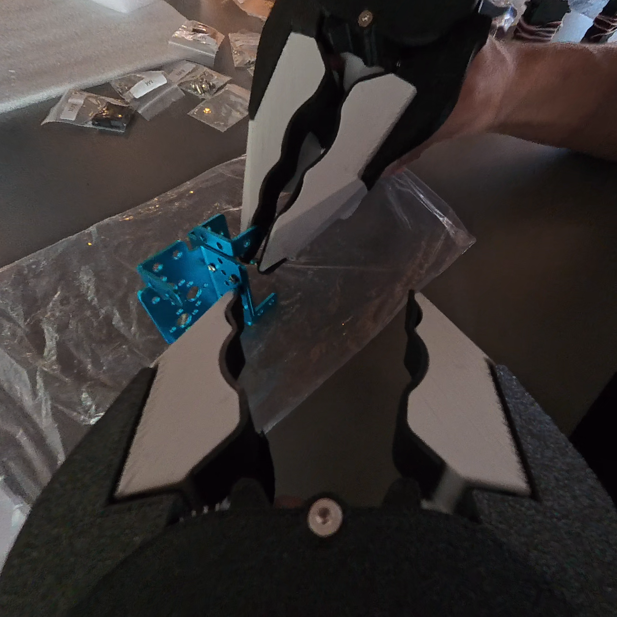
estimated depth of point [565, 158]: 27.5 cm
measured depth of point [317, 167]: 13.8 cm
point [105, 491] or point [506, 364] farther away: point [506, 364]
